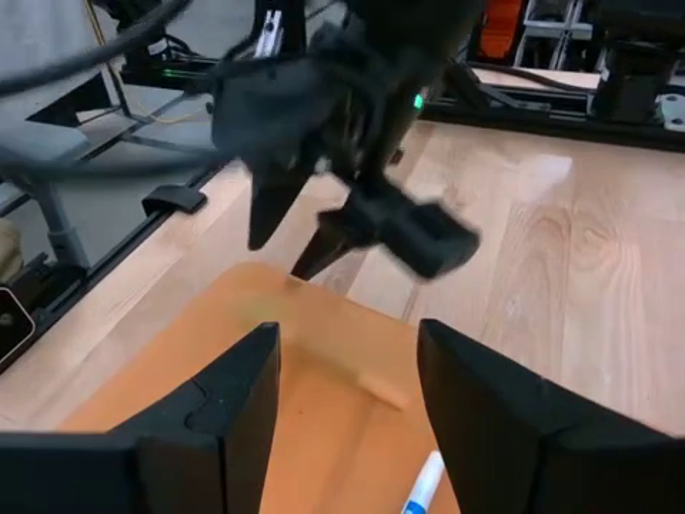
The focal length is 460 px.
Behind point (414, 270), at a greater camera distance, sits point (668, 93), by 265 millimeters.
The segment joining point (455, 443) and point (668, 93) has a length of 533 millimeters.
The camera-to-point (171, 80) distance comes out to 630 millimeters.
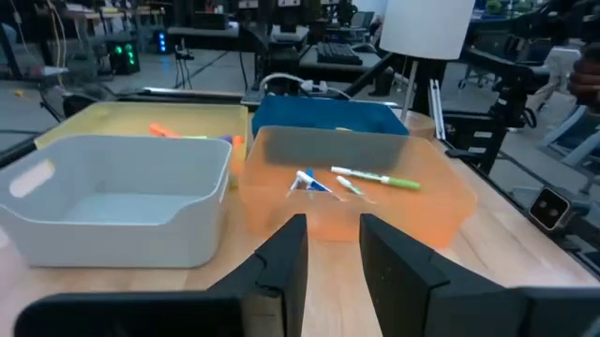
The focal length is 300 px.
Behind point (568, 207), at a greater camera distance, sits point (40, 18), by 3115 millimeters.
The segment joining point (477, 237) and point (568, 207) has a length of 108 millimeters.
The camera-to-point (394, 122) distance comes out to 541 millimeters.
